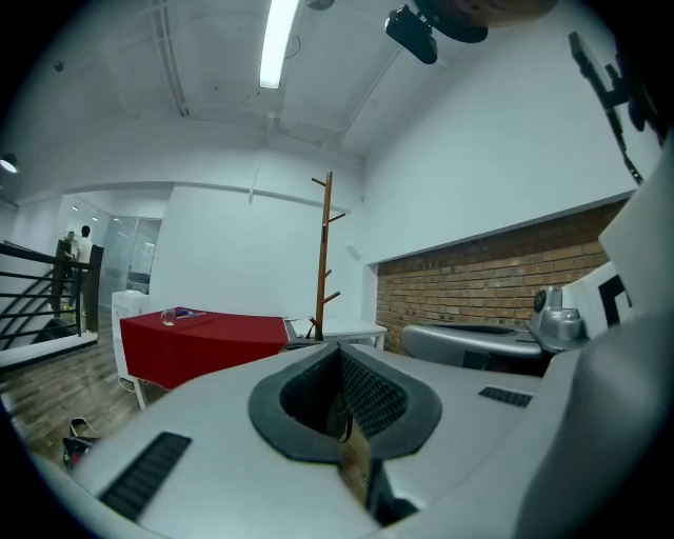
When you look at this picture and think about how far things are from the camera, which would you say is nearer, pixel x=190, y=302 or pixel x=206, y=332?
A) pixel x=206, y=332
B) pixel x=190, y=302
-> A
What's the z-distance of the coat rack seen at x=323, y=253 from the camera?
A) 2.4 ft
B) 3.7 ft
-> A
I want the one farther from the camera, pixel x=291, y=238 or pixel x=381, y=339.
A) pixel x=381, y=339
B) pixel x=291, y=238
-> B
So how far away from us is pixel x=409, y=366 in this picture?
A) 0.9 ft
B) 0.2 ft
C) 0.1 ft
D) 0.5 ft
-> B
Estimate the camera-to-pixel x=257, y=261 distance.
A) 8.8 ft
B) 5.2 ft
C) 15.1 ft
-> B
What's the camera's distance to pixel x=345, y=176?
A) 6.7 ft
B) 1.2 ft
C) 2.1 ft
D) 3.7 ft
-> A
